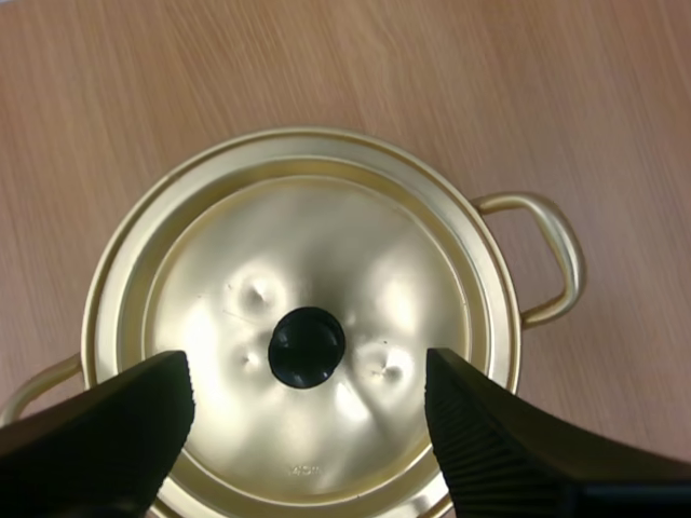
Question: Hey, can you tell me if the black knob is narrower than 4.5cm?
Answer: Yes

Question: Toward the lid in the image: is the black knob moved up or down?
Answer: Up

